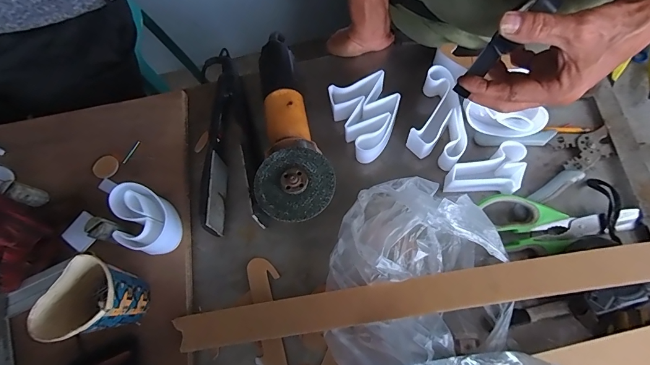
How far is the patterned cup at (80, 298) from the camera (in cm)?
37.4
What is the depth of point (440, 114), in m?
0.45
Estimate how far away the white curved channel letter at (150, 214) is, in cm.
42.7
